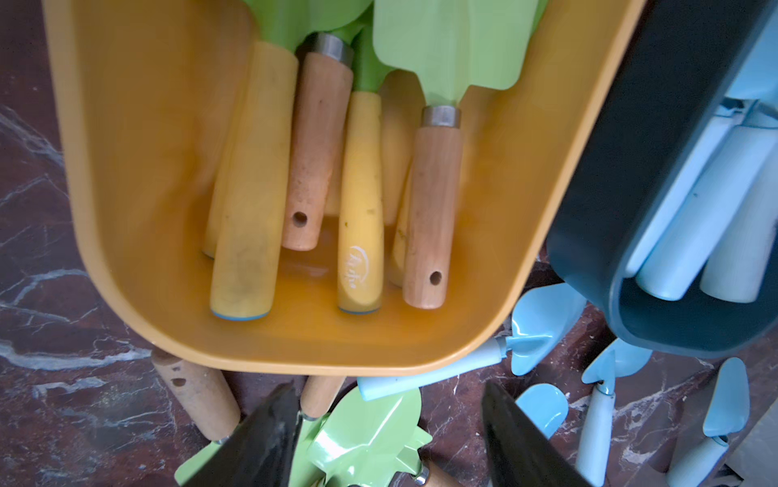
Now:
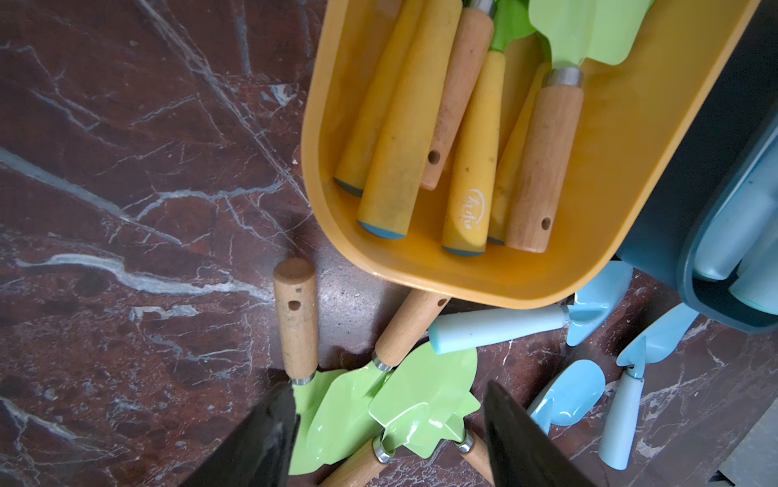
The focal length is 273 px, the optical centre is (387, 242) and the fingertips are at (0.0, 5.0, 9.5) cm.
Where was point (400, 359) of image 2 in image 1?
[324, 411]
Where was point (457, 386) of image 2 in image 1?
[401, 423]
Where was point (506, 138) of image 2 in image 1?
[405, 175]
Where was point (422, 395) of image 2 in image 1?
[360, 438]
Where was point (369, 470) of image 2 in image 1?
out of view
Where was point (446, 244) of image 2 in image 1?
[339, 304]
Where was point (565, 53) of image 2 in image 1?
[437, 88]
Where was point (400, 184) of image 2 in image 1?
[239, 266]
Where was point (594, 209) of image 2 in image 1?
[497, 250]
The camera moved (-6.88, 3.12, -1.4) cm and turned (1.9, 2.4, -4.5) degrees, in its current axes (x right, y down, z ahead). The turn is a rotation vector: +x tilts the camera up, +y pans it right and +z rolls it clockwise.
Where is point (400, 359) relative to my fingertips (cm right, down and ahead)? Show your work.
Same point in image 1: (324, 411)
Lens distortion: small
Corrected for the turn = (324, 411) rotated by (-1.9, -2.4, 4.5) degrees = (296, 420)
Shift in x = 296 - 400 = -104 px
Pixels from centre = 296 - 387 = -91 px
Depth = (focal length · move right - pixels from centre · move ahead) / shift = (273 · (-6.88) - (-91) · (-1.4)) / (-104) = (-1878.24 - 127.4) / (-104) = -2005.64 / (-104) = 19.3 cm
Right of the camera ≈ 0.9 cm
Down from the camera ≈ 7.8 cm
From the fingertips = (right, down, depth) - fingertips = (0.9, 7.8, 19.3) - (0.0, 5.0, 9.5) = (0.9, 2.8, 9.8) cm
Between the fingers? no
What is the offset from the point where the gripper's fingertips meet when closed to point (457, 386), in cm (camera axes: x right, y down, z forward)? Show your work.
Same point in image 1: (401, 423)
Lens distortion: small
Corrected for the turn = (401, 423) rotated by (-1.9, -2.4, 4.5) degrees = (375, 436)
Shift in x = 375 - 457 = -82 px
Pixels from centre = 375 - 387 = -12 px
Depth = (focal length · move right - pixels from centre · move ahead) / shift = (273 · (-6.88) - (-12) · (-1.4)) / (-82) = (-1878.24 - 16.8) / (-82) = -1895.04 / (-82) = 23.1 cm
Right of the camera ≈ 5.9 cm
Down from the camera ≈ 11.4 cm
From the fingertips = (right, down, depth) - fingertips = (5.9, 11.4, 23.1) - (0.0, 5.0, 9.5) = (5.9, 6.4, 13.6) cm
Between the fingers? no
